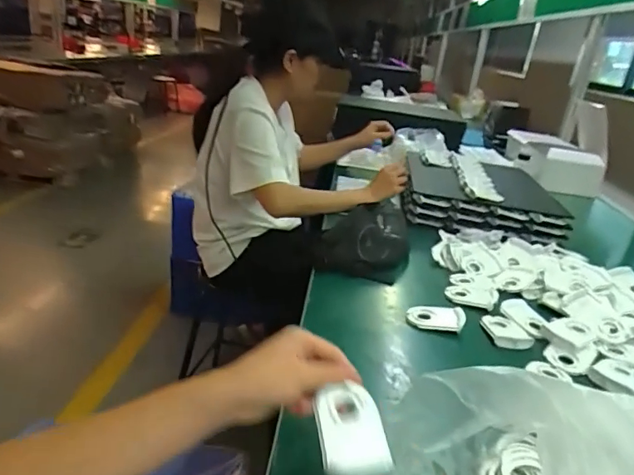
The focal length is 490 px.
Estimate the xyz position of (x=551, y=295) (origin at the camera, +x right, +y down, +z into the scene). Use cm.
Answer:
(41.7, 10.3, 86.1)

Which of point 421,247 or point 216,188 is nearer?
point 421,247

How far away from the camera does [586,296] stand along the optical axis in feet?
2.69

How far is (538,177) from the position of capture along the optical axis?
1811 millimetres

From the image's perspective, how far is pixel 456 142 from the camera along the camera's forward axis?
193.4cm

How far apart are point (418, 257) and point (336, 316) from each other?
13.78 inches

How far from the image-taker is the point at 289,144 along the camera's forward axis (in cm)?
153.3

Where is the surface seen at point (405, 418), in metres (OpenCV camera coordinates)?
(0.088, 0.180, 0.480)

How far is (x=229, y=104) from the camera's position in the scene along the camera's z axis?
1.23m

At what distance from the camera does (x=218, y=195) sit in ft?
4.37

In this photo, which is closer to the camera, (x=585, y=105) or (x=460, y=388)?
(x=460, y=388)

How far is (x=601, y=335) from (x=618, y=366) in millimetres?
62

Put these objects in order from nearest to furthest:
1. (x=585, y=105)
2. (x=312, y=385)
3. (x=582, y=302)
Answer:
(x=312, y=385) < (x=582, y=302) < (x=585, y=105)

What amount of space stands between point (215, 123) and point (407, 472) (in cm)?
104.2

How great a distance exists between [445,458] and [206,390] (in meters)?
0.25

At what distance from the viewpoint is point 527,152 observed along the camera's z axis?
1.80m

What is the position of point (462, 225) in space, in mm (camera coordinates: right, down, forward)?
(354, -29, 1184)

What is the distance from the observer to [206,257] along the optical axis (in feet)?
4.65

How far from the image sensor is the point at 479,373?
46.0 cm

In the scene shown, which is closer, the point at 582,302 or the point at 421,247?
the point at 582,302

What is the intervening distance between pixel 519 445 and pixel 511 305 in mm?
358

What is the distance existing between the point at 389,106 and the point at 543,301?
149.3cm

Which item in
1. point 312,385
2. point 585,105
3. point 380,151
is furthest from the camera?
point 585,105
